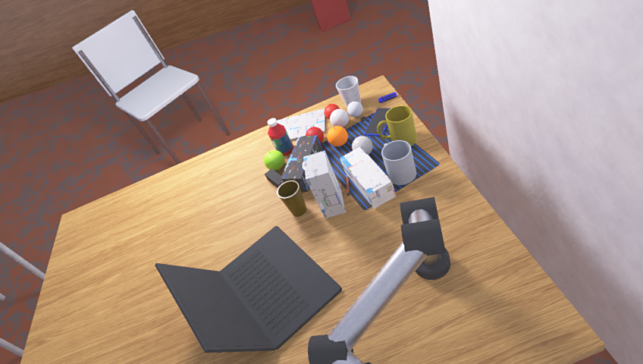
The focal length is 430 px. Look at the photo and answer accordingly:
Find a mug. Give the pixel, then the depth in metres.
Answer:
(401, 167), 1.223 metres

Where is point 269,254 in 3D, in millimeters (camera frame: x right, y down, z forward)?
(-149, 208, 1233)

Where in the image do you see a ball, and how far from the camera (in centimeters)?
[355, 109], 153.0 centimeters

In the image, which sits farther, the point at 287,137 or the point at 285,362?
the point at 287,137

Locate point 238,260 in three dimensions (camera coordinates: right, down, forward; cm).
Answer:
(-24.3, 23.0, 125.4)

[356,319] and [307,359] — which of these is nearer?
[356,319]

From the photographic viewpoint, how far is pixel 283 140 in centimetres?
149.9

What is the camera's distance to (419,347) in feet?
3.066

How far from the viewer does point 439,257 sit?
1015mm

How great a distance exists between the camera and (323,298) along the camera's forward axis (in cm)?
107.9

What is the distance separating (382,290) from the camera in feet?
2.689

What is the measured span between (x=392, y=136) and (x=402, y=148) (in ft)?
0.346

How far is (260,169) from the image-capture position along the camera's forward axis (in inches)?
60.44

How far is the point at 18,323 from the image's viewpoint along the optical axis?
227.2 centimetres

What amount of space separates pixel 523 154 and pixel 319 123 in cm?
70.0

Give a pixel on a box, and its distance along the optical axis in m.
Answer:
(368,177), 1.244 m

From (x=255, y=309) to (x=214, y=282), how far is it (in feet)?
0.471

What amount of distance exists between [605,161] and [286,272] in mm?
820

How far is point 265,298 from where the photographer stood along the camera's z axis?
113.2cm

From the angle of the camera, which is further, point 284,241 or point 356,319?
point 284,241
